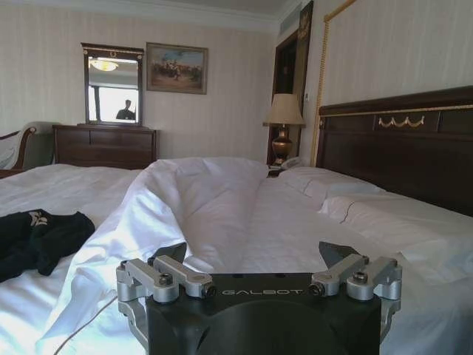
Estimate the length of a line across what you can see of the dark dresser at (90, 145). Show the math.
Actual size: about 114.2 cm
Opposite edges: (54, 144), (156, 149)
Apparent size = sqrt((156 - 54)^2 + (149 - 144)^2) = 102 px
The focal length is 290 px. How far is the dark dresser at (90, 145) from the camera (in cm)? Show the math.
Depth = focal length * actual size / apparent size = 290 * 114.2 / 102 = 324.7 cm
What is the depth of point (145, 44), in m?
3.725
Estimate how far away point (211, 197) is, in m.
0.970
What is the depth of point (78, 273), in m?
0.437
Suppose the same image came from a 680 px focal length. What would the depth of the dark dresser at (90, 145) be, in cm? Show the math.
Depth = focal length * actual size / apparent size = 680 * 114.2 / 102 = 761.3 cm
